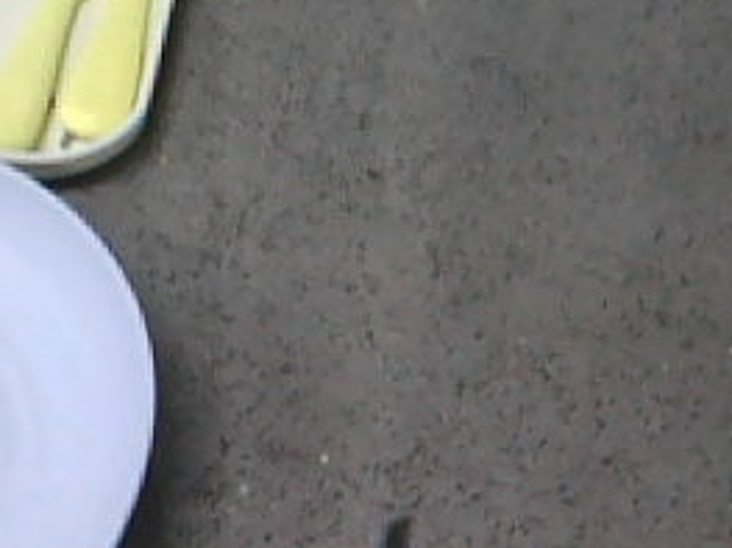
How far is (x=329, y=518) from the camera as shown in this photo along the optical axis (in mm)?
331

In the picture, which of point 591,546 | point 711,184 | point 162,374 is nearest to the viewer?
point 591,546

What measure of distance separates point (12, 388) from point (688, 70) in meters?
0.257

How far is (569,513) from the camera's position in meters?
0.337

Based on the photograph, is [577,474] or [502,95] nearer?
[577,474]

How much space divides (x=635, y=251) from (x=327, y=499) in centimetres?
13.0

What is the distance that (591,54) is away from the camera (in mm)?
479

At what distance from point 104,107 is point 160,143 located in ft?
0.066

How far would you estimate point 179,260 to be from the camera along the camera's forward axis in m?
0.392

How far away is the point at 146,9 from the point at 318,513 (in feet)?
0.688

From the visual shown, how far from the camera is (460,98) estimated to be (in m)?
0.455

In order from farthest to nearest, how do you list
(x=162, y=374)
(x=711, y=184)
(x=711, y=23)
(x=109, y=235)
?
(x=711, y=23), (x=711, y=184), (x=109, y=235), (x=162, y=374)

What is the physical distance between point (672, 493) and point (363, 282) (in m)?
0.105

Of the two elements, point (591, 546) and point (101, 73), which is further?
point (101, 73)

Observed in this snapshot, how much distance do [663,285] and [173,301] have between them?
14.1 cm

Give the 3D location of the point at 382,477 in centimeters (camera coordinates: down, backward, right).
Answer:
(5.1, -34.1, 0.4)

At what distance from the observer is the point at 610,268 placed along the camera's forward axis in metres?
0.402

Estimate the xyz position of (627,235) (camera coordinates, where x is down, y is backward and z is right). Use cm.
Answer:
(-1.2, -41.2, 7.8)

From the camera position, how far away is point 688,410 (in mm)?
364

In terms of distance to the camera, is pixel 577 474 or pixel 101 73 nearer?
pixel 577 474

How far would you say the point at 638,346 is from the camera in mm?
379

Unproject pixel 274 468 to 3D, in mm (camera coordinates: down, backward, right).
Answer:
(49, -342, -23)

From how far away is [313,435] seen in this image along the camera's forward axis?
0.350 m
